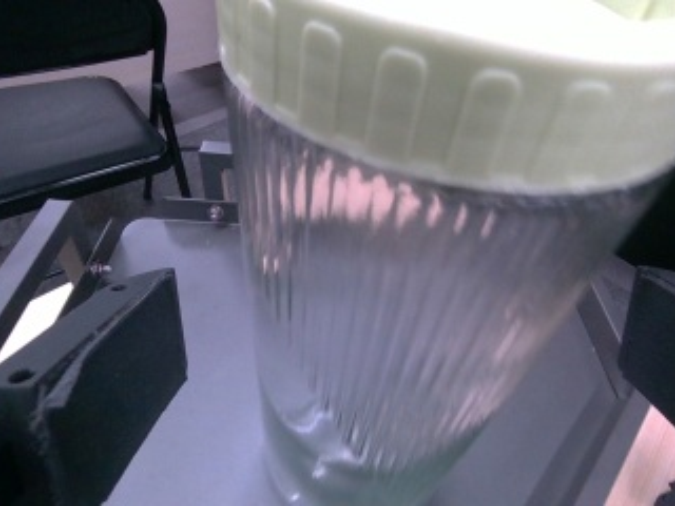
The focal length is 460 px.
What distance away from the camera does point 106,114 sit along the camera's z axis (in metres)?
0.993

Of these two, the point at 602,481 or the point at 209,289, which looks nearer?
the point at 602,481

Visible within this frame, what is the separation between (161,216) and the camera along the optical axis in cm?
30.3

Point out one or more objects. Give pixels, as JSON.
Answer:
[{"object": "jar", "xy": [406, 317]}]

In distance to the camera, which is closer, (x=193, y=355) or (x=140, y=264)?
(x=193, y=355)

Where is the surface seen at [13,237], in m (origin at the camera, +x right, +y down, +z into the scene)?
(-0.872, -0.043, 1.265)

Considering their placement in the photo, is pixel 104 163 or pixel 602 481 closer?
pixel 602 481

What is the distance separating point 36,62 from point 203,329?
2.416 ft

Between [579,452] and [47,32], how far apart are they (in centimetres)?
89.5

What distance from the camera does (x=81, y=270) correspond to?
9.78 inches

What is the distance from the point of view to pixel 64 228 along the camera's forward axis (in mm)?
226

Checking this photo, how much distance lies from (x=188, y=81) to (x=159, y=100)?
3.527 feet

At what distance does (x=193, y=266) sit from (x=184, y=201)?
4.6cm

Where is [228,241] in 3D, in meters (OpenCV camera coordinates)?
(-0.069, -0.007, 0.295)

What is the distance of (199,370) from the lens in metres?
0.232

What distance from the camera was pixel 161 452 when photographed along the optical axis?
0.203m

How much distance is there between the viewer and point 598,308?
0.265 meters

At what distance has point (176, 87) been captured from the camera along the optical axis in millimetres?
1869
